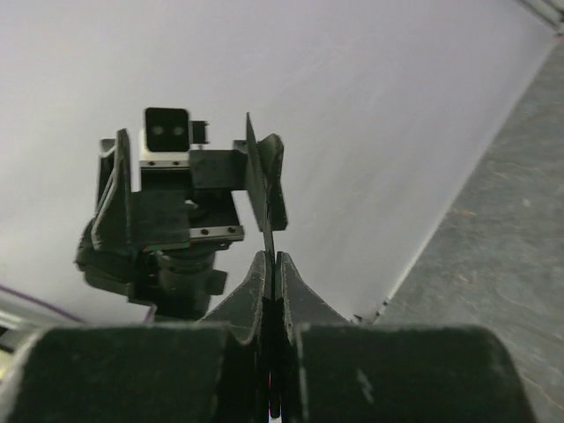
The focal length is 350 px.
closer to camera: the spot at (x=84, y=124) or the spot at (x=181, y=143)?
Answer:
spot at (x=181, y=143)
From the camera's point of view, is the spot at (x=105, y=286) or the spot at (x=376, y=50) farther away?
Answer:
spot at (x=376, y=50)
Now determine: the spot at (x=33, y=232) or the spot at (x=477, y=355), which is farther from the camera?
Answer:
spot at (x=33, y=232)
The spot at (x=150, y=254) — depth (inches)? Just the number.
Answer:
12.8
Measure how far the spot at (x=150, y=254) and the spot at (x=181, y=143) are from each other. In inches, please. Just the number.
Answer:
4.3
